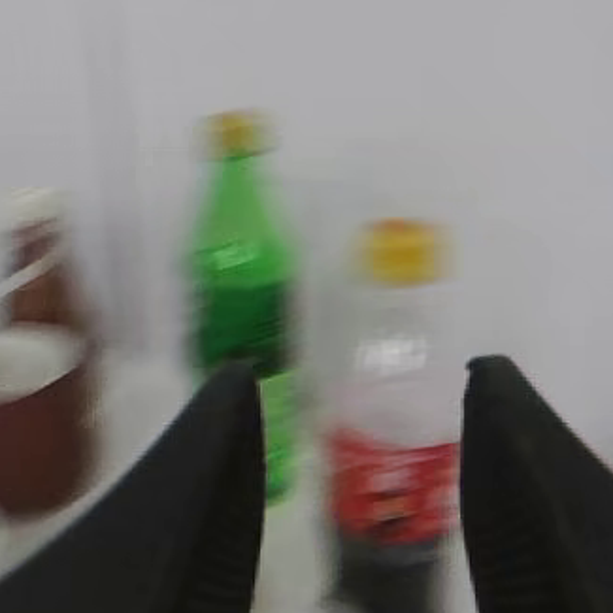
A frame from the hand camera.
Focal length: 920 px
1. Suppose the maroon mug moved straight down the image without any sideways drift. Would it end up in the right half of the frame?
no
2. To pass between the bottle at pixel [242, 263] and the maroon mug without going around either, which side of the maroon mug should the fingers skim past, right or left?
right
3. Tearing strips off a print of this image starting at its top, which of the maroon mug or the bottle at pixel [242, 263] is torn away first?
the bottle
